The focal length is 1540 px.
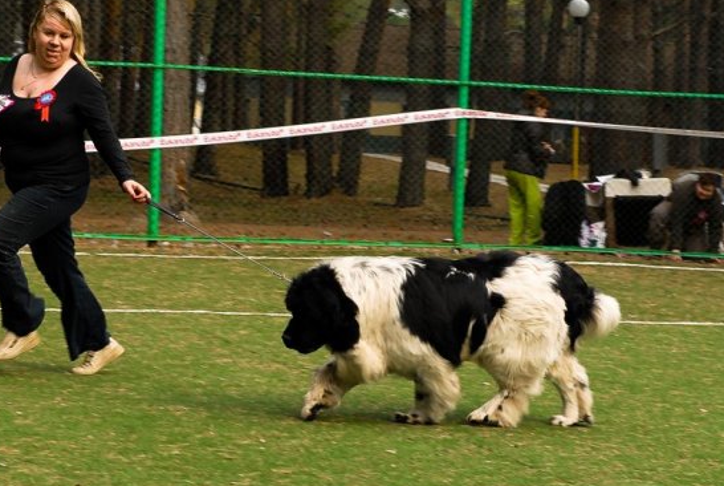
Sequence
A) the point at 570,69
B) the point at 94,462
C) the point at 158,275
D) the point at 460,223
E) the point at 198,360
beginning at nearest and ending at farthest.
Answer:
the point at 94,462
the point at 198,360
the point at 158,275
the point at 460,223
the point at 570,69

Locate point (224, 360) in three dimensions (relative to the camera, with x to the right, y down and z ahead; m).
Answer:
(-0.77, 0.66, 8.65)

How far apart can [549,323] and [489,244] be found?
808 cm

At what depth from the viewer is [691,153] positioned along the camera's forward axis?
1981 cm

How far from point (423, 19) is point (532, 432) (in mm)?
13788

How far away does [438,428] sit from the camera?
277 inches

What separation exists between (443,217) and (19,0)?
10440 millimetres

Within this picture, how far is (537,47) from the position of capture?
28032 mm

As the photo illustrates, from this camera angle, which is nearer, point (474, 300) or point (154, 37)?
point (474, 300)

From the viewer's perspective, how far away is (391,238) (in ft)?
52.2

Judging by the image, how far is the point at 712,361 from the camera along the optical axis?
931cm

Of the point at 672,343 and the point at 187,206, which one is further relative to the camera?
the point at 187,206

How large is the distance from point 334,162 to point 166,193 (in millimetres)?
6897

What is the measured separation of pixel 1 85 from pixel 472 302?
253 centimetres

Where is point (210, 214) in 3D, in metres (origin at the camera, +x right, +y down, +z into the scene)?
(-1.75, -0.33, 17.72)

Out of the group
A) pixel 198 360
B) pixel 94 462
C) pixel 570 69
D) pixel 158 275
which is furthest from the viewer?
pixel 570 69

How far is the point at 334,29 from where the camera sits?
908 inches

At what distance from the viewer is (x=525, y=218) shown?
15104mm

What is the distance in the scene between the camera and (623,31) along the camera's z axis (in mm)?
19350

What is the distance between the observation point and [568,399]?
716 cm

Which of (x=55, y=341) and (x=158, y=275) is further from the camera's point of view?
(x=158, y=275)

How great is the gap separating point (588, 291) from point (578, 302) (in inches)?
5.7

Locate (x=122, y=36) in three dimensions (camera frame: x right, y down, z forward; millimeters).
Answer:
(-3850, -3316, 24723)
